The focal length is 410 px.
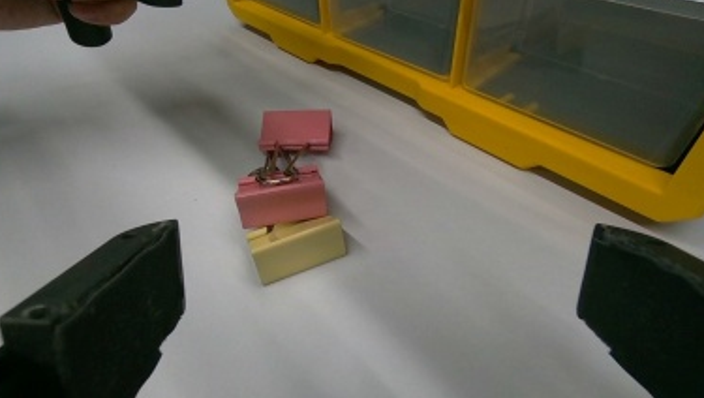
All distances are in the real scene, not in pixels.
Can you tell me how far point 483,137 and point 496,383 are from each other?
13.7cm

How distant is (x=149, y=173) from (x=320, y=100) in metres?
0.124

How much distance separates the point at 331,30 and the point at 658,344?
0.291m

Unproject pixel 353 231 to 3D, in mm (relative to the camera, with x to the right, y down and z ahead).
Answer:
(1, 16, 203)

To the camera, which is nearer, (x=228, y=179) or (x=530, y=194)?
(x=530, y=194)

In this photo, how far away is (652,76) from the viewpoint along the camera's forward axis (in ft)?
0.567

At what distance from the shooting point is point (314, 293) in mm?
180

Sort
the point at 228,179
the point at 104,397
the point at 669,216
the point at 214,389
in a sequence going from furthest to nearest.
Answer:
the point at 228,179 > the point at 669,216 > the point at 214,389 > the point at 104,397

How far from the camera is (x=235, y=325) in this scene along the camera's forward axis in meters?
0.170

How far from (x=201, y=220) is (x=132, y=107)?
0.147 m

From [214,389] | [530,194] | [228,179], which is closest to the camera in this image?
[214,389]

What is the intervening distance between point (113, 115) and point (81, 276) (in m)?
0.283

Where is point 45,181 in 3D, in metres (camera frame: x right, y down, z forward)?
(-0.191, -0.011, 0.247)

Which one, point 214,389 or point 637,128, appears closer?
point 214,389

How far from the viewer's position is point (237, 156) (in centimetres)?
25.3

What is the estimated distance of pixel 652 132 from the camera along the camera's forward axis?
0.184m

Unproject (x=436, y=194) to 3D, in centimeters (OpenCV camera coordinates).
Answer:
(4.5, -0.2, 21.8)

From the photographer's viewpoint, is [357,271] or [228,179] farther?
[228,179]

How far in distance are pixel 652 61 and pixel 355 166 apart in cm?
14.4

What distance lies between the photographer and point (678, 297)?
64mm

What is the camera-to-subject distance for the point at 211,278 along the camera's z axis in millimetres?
188

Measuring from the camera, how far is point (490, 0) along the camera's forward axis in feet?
0.672

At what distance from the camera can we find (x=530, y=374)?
150 mm
